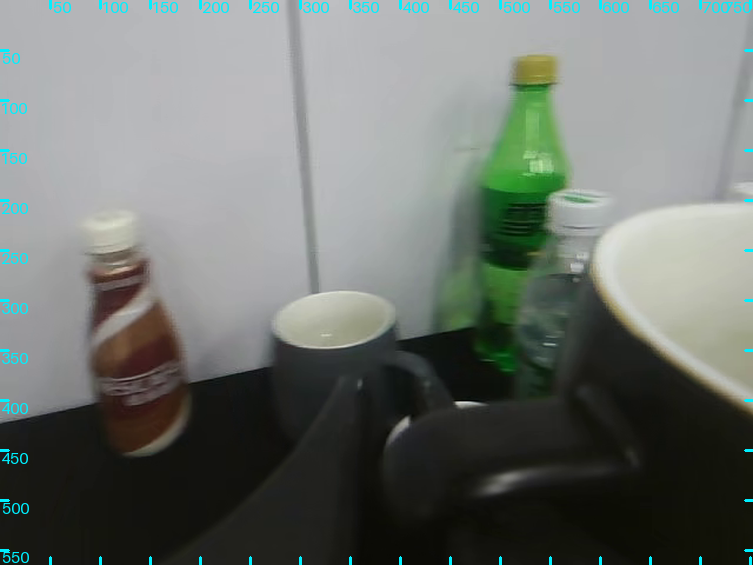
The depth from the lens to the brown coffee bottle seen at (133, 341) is 0.361 m.
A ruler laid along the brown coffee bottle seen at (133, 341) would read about 0.158 m.
